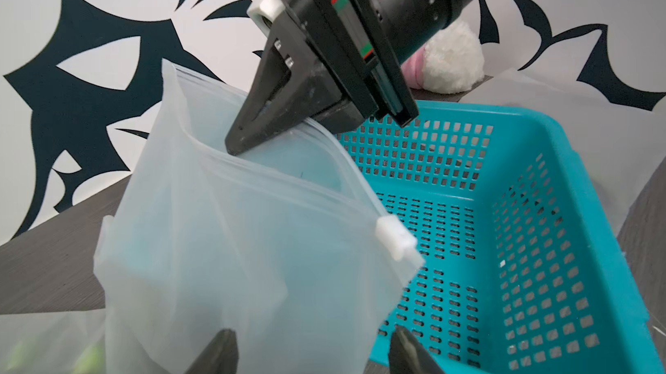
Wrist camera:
the teal perforated basket seen at (522,306) offset from gripper (L/R): right: 17 centimeters
end effector approach offset of the teal perforated basket seen at (522,306): 9 centimeters
